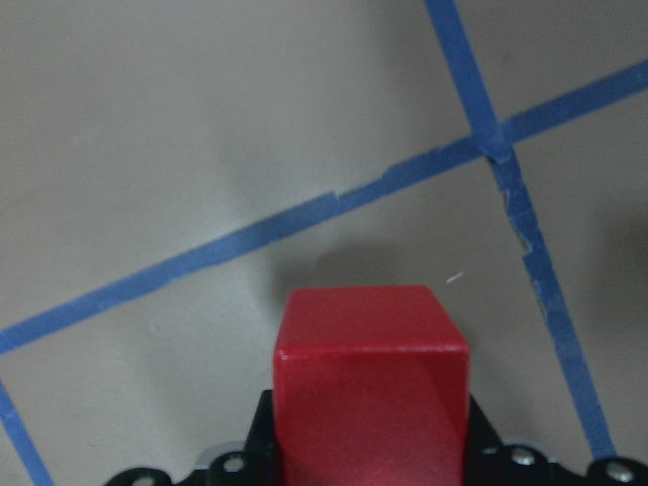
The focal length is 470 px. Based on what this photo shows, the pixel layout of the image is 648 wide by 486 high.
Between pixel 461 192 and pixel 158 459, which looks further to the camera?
pixel 158 459

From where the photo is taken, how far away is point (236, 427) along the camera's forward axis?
211 mm

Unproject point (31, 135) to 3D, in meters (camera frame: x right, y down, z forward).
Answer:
(-0.123, -0.044, 0.193)

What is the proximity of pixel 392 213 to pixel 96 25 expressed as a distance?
136 millimetres

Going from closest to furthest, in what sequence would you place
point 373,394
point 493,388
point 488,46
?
point 373,394 → point 488,46 → point 493,388

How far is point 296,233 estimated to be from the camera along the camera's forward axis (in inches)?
7.58

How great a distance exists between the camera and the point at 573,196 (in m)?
0.182

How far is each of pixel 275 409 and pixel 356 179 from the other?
0.317ft

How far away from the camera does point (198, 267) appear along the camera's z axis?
198 mm

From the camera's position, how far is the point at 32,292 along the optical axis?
0.675ft

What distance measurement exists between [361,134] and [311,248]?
5.0cm

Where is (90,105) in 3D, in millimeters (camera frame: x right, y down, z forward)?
(-97, -55, 189)

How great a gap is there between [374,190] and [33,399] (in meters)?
0.181

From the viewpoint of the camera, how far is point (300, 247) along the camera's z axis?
19.4 centimetres

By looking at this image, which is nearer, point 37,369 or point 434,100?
point 434,100

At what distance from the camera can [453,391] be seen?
0.120m

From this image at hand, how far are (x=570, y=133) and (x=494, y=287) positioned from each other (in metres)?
0.065

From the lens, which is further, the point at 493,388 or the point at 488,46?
the point at 493,388

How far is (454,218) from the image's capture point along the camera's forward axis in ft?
0.614

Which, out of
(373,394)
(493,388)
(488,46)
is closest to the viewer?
(373,394)

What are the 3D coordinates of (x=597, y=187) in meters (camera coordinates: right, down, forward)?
(0.102, -0.021, 0.181)

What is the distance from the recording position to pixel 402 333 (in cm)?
12.6

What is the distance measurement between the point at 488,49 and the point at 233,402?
0.178m
